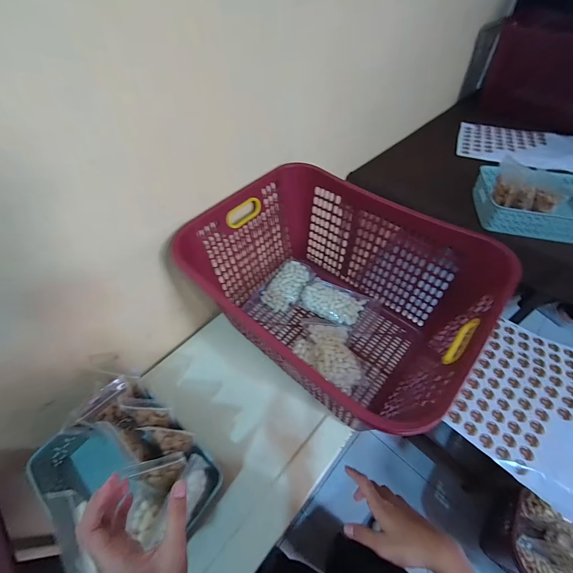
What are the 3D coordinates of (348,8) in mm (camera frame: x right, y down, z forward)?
(141, -631, 637)

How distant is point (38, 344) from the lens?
0.532 m

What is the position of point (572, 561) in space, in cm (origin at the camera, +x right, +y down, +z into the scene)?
(77.7, 74.6, 76.3)

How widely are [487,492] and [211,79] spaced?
1.585 metres

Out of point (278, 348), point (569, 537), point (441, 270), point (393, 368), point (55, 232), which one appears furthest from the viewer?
point (569, 537)

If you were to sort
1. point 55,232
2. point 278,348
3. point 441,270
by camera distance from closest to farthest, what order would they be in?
point 278,348, point 55,232, point 441,270

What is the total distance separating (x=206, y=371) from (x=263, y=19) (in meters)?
0.818

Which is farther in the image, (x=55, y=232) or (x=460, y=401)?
(x=460, y=401)

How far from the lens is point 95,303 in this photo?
608 mm

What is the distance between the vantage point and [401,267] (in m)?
0.692

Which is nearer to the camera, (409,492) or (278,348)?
(278,348)

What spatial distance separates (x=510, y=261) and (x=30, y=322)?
855 mm

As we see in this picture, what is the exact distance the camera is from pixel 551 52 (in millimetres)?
1141

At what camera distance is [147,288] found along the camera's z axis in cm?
68.7

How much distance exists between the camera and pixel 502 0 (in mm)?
1235

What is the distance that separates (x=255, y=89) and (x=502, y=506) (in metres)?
1.554

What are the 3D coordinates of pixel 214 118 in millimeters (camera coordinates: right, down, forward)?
(-175, -412, 687)

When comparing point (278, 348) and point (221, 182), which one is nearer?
point (278, 348)

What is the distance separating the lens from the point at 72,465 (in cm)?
58.2

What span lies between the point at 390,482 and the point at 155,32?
152.0 centimetres

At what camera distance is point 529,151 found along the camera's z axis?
42.72 inches

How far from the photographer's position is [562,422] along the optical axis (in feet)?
2.320

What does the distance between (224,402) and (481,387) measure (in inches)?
26.58
